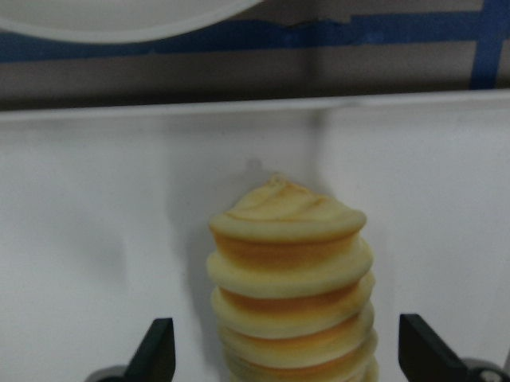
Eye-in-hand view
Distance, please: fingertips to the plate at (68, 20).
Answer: Around 0.137 meters.
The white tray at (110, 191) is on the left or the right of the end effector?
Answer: Left.
